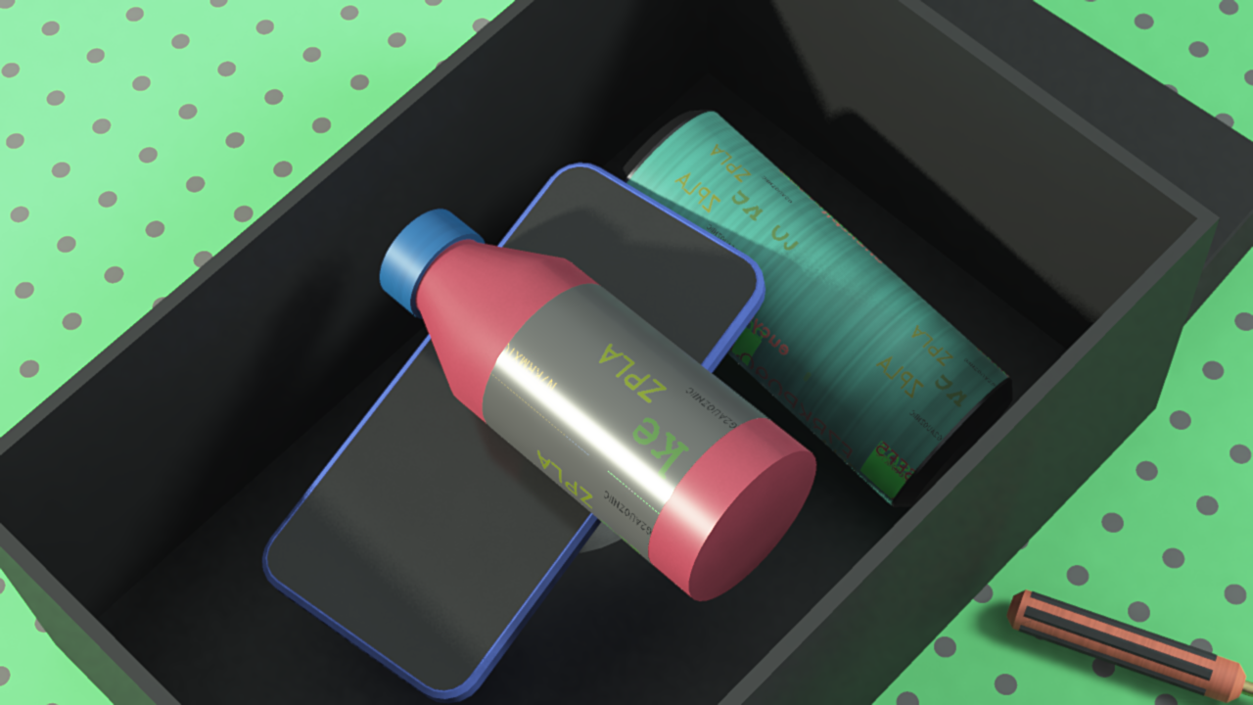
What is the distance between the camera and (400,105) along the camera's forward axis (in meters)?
0.702

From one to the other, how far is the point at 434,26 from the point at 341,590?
0.252 meters

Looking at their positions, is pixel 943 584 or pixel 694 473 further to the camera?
pixel 943 584

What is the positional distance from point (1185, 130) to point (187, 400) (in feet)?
1.089

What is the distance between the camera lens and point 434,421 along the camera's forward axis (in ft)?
2.323

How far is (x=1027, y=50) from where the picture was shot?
0.799m

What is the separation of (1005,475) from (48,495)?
273mm

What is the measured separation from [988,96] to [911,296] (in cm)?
6.5

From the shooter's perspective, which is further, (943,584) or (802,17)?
(802,17)

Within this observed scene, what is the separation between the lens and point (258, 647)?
75.1 centimetres

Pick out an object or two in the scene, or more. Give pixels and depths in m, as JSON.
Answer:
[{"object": "screwdriver", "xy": [1128, 646], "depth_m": 0.726}, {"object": "can", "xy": [829, 315], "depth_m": 0.718}]

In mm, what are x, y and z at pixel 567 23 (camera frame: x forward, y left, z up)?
(743, 18, 102)

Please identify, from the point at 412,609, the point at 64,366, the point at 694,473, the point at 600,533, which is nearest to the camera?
the point at 694,473

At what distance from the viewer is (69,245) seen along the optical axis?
2.710 ft

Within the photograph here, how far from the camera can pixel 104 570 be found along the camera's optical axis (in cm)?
74.1

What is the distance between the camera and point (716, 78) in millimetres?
842

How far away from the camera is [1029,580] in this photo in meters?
0.752

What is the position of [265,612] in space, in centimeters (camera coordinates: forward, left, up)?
(75.6, 11.4, -8.2)
